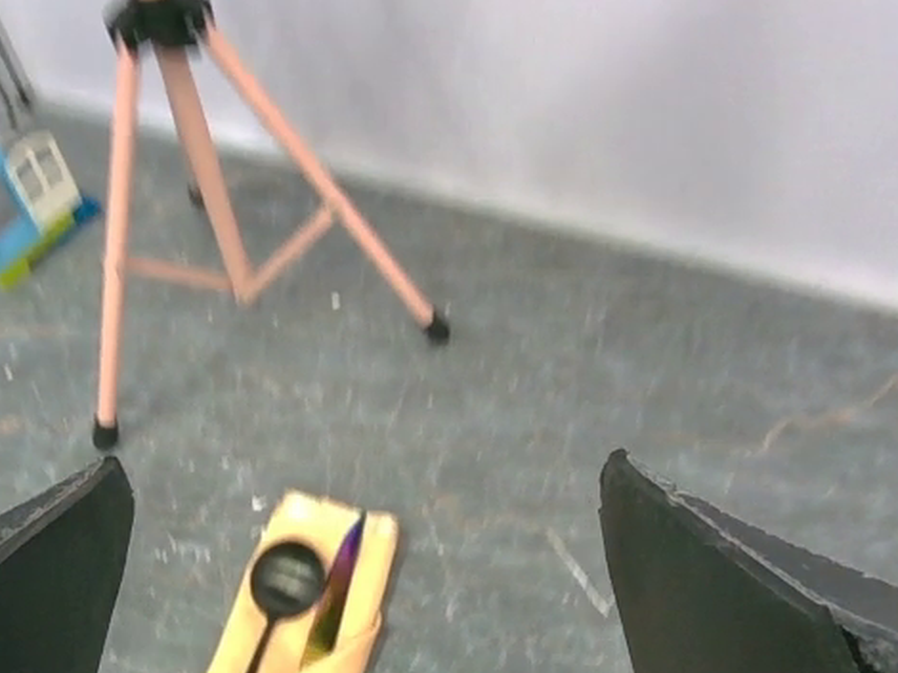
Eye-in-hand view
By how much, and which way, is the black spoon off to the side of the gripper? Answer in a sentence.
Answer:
The arm's lateral step to align the jaws with the black spoon is 5.4 cm to the left.
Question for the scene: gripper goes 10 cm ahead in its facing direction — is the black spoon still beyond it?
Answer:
yes
